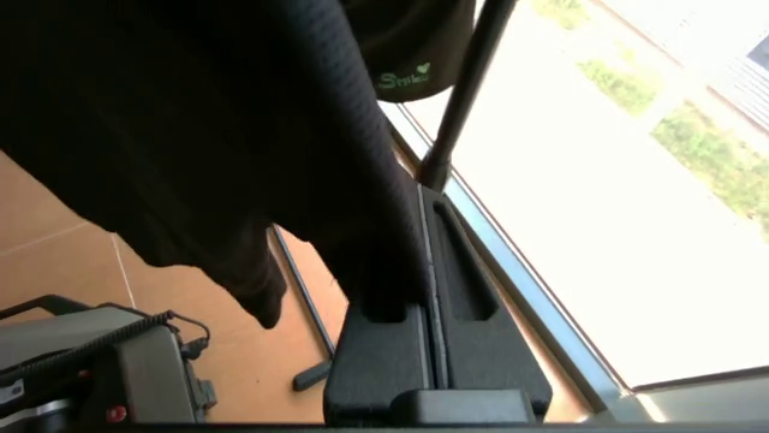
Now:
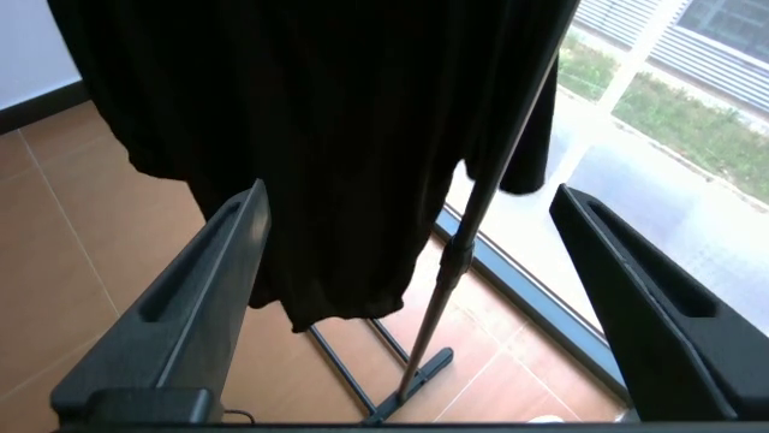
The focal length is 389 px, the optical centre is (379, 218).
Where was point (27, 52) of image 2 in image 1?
out of view
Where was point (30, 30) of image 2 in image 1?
out of view
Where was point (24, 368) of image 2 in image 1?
out of view
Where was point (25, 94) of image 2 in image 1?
out of view
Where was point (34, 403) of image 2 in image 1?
out of view
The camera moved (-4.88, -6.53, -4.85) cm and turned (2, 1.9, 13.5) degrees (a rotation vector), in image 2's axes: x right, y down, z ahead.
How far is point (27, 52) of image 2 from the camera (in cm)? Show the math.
Match in image 1: out of view, so can't triangulate
Depth by eye ≈ 146.5 cm
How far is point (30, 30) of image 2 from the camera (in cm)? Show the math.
Match in image 1: out of view, so can't triangulate
Depth by eye ≈ 143.8 cm
